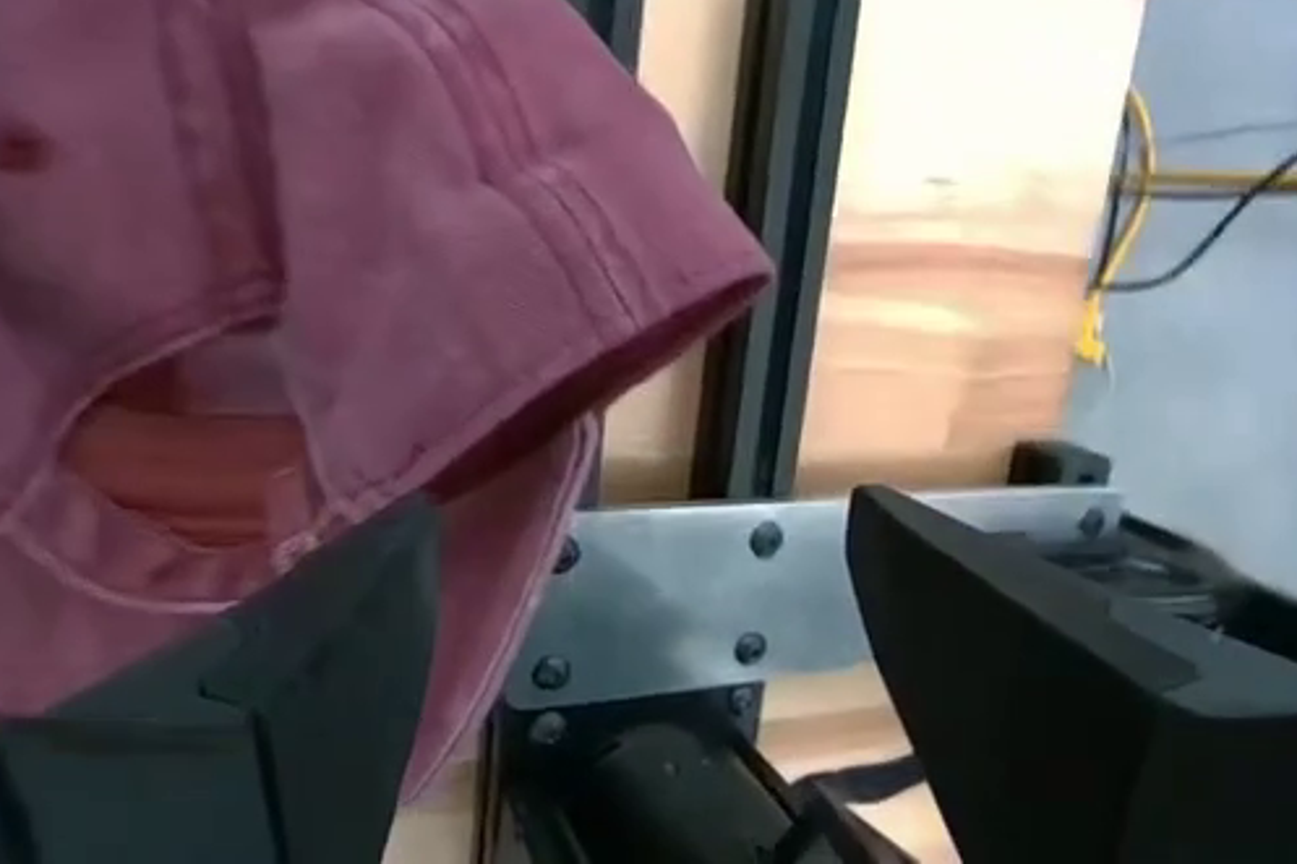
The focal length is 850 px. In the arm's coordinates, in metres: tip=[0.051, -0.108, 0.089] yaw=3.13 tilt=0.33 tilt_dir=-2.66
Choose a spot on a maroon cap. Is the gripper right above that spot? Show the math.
Maroon cap: pixel (147, 267)
Going straight down, the gripper lands at: (546, 428)
Error right in the image ≈ -0.074 m
Error up in the image ≈ 0.030 m
Image right, in the arm's axes = (cos(yaw), sin(yaw)) = (cos(3.13), sin(3.13)) = (-1.000, 0.012)
Image up, in the arm's axes = (-sin(yaw), cos(yaw)) = (-0.012, -1.000)
Move = error right · image right + error up · image up = -0.074 · (-1.000, 0.012) + 0.030 · (-0.012, -1.000) = (0.074, -0.031) m
Target = tip + move = (0.051, -0.108) + (0.074, -0.031) = (0.125, -0.139) m
Distance to move = √(0.074² + (-0.031)²) = 0.080 m
Lined up (within 0.02 m)? 0.080 ≥ 0.02, so no
